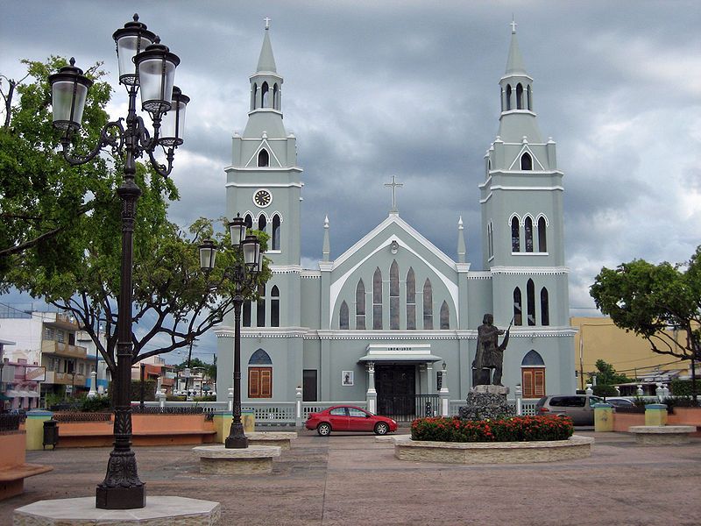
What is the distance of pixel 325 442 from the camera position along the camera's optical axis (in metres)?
29.1

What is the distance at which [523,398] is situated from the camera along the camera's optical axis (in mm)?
43250

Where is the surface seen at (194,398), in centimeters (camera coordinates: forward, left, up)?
(6212, 1160, -1010)

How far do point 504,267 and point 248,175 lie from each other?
14737mm

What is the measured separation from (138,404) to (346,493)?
65.3 ft

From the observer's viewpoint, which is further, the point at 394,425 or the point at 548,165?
the point at 548,165

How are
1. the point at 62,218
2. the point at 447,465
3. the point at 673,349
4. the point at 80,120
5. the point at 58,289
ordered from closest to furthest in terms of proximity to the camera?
the point at 80,120 → the point at 62,218 → the point at 447,465 → the point at 58,289 → the point at 673,349

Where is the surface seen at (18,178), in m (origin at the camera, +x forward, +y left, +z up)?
(14.66, 5.84, 1.49)

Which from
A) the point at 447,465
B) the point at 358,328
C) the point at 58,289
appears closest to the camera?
the point at 447,465

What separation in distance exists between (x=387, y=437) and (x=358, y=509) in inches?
467

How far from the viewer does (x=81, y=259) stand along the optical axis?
17.3 meters

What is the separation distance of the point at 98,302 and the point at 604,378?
50.7 m

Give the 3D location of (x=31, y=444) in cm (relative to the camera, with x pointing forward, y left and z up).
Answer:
(2517, 965, -547)

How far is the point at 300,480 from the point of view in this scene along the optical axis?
53.9 ft

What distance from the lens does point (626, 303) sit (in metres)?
36.5

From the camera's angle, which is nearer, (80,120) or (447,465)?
(80,120)

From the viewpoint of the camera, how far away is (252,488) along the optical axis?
49.6 feet

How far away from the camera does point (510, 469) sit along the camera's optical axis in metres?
17.8

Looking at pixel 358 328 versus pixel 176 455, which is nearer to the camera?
pixel 176 455

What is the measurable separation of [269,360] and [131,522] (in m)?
35.9

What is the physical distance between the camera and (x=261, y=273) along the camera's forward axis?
115ft

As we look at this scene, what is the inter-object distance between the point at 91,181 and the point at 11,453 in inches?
199

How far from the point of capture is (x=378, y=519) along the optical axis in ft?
37.9
